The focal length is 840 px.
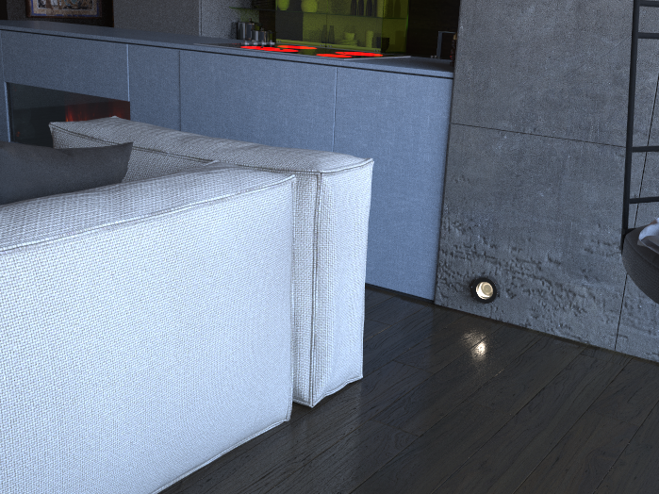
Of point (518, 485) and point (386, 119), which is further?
point (386, 119)

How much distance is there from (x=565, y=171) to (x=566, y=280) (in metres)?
0.37

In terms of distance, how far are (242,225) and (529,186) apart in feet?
4.09

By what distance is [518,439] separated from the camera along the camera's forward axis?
2129 mm

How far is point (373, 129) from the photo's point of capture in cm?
308

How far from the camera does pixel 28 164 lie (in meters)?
1.75

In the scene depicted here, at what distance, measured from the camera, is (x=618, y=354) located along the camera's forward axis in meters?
2.70

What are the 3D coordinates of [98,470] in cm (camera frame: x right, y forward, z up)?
(-44, 160, -43)

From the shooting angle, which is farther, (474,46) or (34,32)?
(34,32)

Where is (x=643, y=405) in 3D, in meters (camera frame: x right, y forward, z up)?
(0.90, 2.34, -0.45)

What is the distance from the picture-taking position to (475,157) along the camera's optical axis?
285 cm

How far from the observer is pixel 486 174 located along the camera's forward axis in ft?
9.33

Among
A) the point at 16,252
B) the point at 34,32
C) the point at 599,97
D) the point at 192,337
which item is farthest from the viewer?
the point at 34,32

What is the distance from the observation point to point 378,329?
2823mm

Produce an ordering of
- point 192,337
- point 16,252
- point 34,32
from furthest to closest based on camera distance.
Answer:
point 34,32 → point 192,337 → point 16,252

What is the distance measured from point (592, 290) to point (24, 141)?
9.68 feet

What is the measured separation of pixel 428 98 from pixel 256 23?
402 cm

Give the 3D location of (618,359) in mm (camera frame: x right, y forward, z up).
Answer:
(936, 2656, -364)

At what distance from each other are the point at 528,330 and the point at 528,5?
1.08 metres

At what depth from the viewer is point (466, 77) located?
9.23 ft

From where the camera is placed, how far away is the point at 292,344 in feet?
7.03

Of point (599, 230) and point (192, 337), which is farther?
point (599, 230)

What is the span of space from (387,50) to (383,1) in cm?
35
